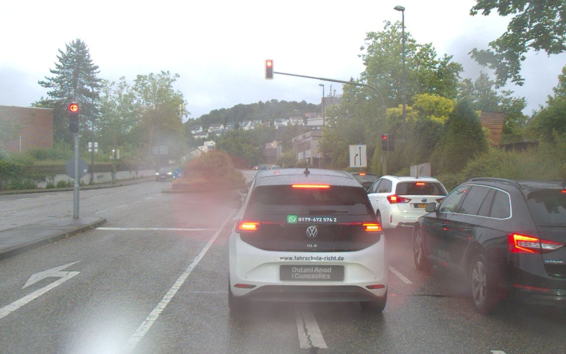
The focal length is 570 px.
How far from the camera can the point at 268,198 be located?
5945 millimetres

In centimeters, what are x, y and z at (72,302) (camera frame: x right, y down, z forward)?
(-248, 142, 671)

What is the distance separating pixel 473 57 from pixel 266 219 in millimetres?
11675

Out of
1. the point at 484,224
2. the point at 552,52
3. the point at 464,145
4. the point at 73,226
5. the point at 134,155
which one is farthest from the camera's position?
the point at 134,155

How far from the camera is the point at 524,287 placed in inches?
219

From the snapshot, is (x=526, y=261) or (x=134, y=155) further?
(x=134, y=155)

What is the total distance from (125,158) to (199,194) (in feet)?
114

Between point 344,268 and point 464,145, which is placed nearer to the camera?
point 344,268

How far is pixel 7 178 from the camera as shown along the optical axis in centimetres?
4104

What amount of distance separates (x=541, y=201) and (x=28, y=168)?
141ft

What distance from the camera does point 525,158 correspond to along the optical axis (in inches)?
830

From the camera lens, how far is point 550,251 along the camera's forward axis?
5.55 m

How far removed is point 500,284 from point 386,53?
50.7 metres

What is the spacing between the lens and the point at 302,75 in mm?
29404

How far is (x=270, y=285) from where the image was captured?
18.9ft

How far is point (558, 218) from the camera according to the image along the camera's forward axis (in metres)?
5.62

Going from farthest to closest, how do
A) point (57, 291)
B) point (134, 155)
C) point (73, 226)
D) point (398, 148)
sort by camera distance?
point (134, 155) > point (398, 148) > point (73, 226) > point (57, 291)

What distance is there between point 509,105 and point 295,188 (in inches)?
3106

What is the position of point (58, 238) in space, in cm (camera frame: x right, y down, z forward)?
(-479, 124, 1211)

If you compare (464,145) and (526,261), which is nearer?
(526,261)

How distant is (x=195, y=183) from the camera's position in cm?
3613

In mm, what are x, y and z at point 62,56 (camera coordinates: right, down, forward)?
(-31044, -16145, 79557)

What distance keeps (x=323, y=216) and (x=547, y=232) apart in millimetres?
2174
